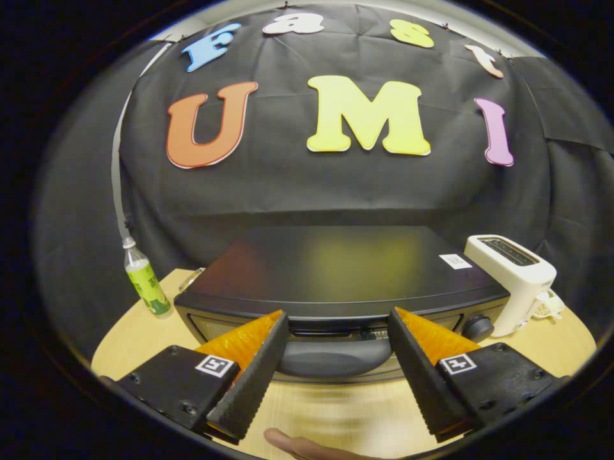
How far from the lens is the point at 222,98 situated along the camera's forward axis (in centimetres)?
47.0

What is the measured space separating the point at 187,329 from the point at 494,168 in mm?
968

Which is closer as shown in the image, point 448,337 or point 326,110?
point 448,337

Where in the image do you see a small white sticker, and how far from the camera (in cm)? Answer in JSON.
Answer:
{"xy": [455, 260], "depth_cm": 19.0}

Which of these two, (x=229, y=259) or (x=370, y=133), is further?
(x=370, y=133)

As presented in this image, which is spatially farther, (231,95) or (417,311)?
(231,95)

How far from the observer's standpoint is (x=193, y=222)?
0.538 m

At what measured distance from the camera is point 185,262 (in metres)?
0.581

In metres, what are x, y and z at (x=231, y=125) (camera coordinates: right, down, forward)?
(-0.219, -0.330, 0.487)

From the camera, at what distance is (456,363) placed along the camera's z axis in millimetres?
51

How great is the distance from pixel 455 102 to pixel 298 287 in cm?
76.5

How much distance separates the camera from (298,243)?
0.896ft

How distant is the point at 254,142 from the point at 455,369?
589 millimetres

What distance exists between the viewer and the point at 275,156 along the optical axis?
1.637 feet

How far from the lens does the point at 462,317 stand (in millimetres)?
127

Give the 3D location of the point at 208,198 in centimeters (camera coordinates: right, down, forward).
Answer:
(-26.9, -9.9, 52.2)

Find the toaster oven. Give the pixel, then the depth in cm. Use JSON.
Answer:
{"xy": [341, 275], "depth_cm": 18.8}

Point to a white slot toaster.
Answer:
(514, 280)

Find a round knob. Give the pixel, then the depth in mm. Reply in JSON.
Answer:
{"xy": [478, 328], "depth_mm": 124}

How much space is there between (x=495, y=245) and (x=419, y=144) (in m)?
0.364

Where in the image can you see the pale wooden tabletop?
[140,338]

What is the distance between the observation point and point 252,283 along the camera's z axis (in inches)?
7.16

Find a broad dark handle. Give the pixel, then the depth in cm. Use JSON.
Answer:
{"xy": [335, 358], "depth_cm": 10.8}
